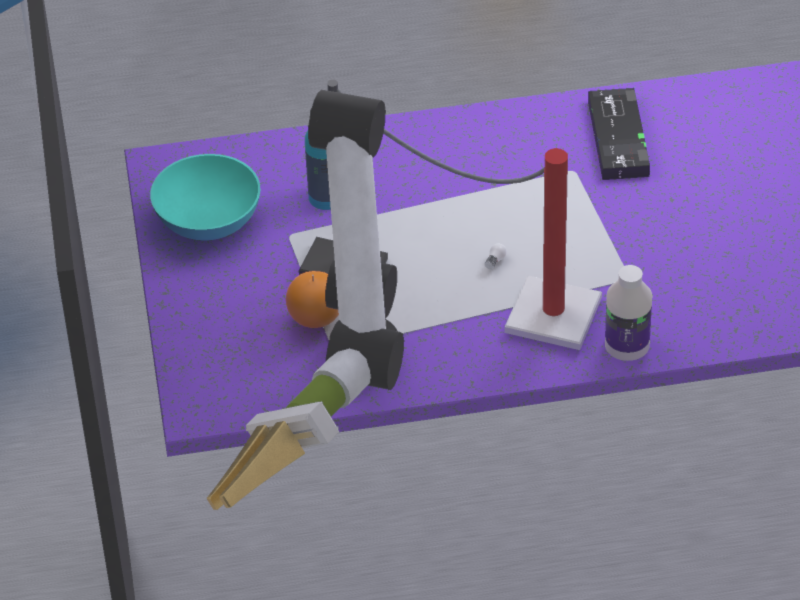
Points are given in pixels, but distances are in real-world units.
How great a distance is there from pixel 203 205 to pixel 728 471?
1.16 meters

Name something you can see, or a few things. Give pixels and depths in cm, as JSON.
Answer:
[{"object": "box", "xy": [618, 134], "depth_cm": 378.5}, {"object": "bulb", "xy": [495, 255], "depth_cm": 362.9}]

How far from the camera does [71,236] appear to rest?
10.851ft

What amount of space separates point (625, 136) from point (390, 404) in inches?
22.66

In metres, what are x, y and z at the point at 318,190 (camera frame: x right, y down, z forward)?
(-0.111, -0.149, 3.705)

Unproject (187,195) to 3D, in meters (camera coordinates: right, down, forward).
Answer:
(-0.292, -0.144, 3.740)

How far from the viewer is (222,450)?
14.846 feet

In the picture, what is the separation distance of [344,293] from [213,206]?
618 mm

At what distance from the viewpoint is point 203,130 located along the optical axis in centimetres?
508.3

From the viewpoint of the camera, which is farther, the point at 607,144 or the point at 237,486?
the point at 607,144

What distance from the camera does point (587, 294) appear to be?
11.738 feet

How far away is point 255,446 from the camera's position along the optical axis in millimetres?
3041

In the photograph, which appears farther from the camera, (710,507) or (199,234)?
(710,507)

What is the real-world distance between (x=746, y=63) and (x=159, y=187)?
70.49 inches

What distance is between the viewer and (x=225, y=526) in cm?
441.0

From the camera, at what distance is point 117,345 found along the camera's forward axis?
4.70 m

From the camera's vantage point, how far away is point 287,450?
3.03m

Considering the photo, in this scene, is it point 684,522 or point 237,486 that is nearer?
point 237,486
